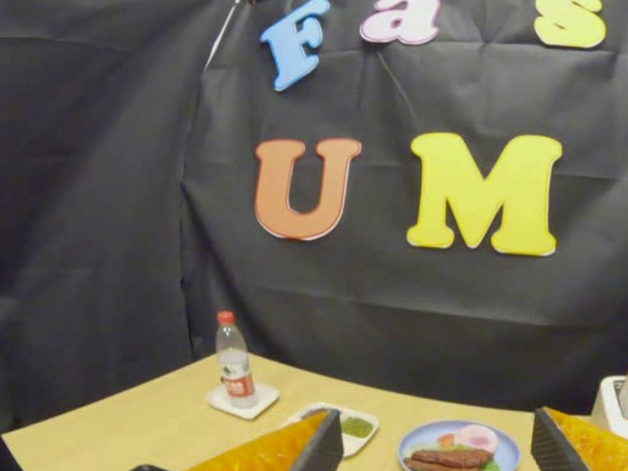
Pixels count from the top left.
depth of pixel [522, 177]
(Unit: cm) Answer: Estimated at 70.4 cm.
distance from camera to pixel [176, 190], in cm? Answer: I'd say 113.3 cm.
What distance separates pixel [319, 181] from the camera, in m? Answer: Roughly 0.943 m from the viewpoint.
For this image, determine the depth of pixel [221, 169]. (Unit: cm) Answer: It's roughly 108.3 cm from the lens.
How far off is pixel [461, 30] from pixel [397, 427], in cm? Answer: 106.1 cm
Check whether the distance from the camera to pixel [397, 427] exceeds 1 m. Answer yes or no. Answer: No
